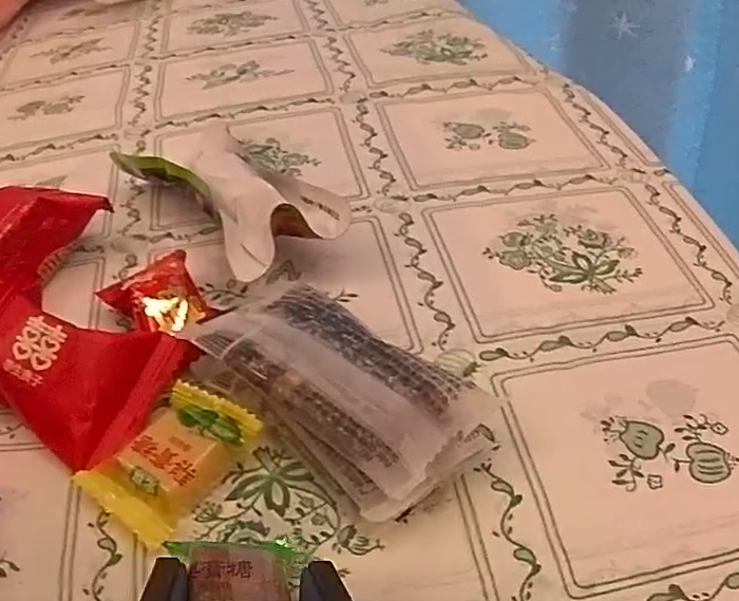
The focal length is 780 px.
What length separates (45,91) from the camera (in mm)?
401

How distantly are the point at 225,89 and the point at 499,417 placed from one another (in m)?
0.240

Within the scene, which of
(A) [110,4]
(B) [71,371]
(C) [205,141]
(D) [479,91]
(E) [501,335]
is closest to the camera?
(B) [71,371]

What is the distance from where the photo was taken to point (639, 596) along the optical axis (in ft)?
0.563

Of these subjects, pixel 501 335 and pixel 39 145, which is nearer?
pixel 501 335

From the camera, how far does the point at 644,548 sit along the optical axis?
182 millimetres

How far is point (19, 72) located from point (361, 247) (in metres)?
0.282

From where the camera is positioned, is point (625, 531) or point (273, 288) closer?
point (625, 531)

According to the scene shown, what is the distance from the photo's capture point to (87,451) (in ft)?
0.665

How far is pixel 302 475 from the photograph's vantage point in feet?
0.669

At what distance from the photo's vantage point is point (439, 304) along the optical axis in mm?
256

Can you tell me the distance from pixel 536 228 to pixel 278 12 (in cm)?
26.8

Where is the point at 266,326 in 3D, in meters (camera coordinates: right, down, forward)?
(-0.028, 0.007, 0.217)

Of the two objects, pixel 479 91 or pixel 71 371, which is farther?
pixel 479 91

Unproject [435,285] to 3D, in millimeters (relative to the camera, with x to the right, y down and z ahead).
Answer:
(22, -5, 263)

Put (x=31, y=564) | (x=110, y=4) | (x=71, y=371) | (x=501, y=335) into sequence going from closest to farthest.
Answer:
1. (x=31, y=564)
2. (x=71, y=371)
3. (x=501, y=335)
4. (x=110, y=4)

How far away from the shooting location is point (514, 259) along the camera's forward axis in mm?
271

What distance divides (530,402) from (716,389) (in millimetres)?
60

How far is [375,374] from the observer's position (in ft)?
0.660

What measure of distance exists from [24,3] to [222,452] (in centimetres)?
47.5

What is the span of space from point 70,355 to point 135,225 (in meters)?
0.103

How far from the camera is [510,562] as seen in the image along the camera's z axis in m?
0.181

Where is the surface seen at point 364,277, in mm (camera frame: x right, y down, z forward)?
(-2, -8, 268)
